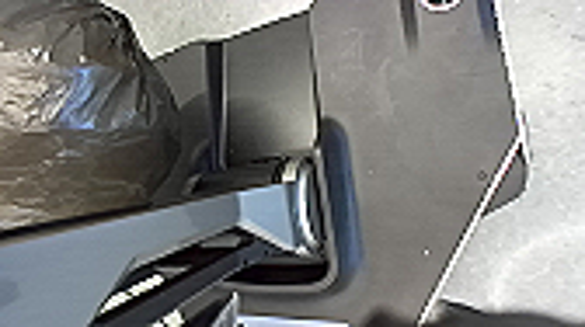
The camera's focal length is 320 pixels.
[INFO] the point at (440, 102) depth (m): 0.37
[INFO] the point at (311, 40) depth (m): 0.44
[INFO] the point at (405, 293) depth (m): 0.36
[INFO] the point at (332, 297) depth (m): 0.39
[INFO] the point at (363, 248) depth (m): 0.38
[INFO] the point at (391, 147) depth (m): 0.39
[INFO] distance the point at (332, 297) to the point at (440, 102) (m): 0.27
